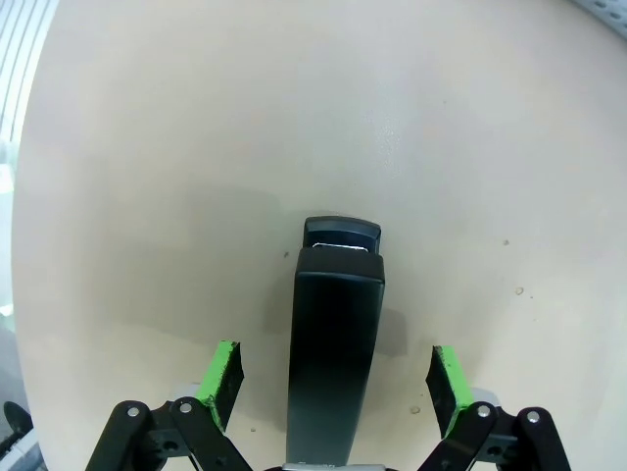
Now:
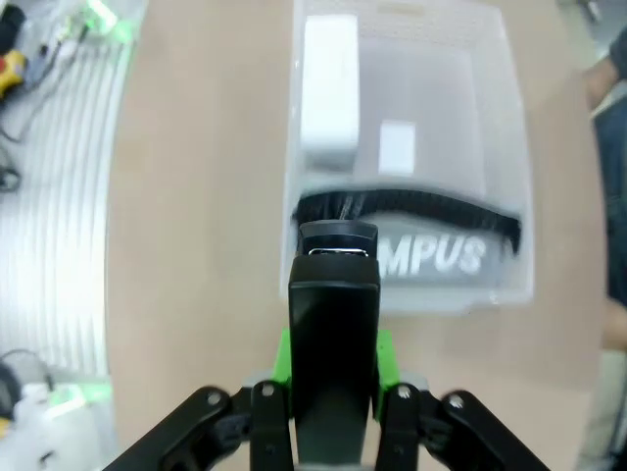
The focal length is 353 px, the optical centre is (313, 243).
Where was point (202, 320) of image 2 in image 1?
out of view
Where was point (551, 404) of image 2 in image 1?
out of view
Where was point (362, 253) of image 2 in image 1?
on the gripper
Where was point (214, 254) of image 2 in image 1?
out of view
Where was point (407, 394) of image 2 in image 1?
on the gripper
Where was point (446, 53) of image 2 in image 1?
out of view
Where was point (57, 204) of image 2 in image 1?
out of view
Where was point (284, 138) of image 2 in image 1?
out of view
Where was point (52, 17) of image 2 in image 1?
out of view
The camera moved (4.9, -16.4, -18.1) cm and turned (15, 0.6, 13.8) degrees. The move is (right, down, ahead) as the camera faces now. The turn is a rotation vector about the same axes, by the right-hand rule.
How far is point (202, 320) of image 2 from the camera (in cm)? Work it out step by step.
Match in image 1: out of view, so can't triangulate
Estimated depth ≈ 34.5 cm
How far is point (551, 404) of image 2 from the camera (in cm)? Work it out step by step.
Match in image 1: out of view, so can't triangulate
Estimated depth ≈ 32.0 cm
